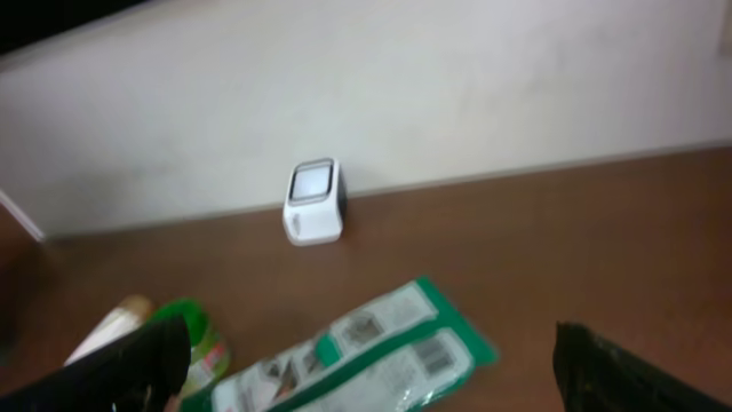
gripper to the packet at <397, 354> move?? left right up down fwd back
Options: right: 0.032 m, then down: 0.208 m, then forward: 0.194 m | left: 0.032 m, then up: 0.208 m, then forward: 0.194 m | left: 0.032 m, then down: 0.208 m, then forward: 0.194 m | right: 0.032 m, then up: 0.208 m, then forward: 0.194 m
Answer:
right: 0.032 m, then down: 0.208 m, then forward: 0.194 m
